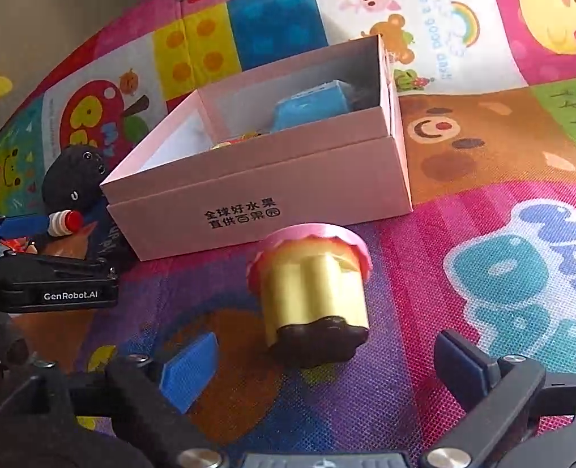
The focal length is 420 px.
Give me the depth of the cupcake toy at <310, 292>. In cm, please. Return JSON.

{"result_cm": 15.9}

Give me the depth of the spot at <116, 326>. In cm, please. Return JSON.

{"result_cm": 25.3}

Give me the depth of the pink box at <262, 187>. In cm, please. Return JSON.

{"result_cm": 24.4}

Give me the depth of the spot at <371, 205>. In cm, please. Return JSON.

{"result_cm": 23.9}

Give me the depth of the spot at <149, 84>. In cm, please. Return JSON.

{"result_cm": 46.7}

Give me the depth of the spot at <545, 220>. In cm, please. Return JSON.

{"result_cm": 19.6}

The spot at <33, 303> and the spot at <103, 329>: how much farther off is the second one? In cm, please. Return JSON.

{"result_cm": 5.8}

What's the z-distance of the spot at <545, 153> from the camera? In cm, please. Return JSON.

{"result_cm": 27.0}

